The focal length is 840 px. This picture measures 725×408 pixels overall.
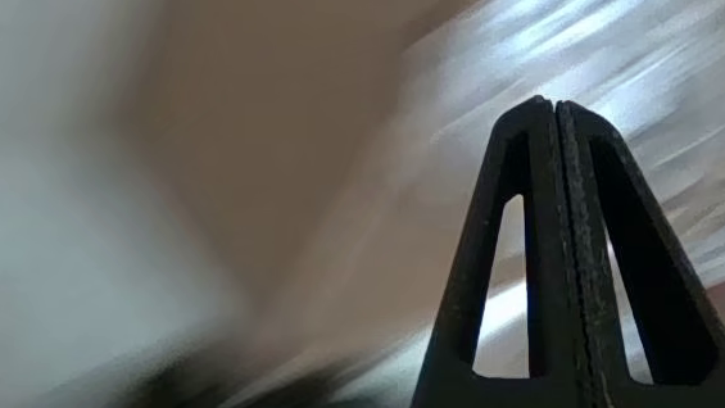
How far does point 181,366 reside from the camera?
52.9 cm

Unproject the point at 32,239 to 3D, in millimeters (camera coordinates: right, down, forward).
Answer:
(-137, 14, 374)

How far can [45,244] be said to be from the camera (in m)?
0.383

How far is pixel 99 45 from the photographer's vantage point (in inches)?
12.51

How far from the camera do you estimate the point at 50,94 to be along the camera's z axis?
0.322 m

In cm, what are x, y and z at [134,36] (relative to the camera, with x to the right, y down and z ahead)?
(-8.4, -6.3, 32.4)

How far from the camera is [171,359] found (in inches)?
20.91

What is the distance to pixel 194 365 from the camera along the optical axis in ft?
1.759

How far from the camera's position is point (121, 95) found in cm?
34.3

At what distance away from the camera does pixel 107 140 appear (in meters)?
0.357

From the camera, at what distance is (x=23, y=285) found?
393 millimetres
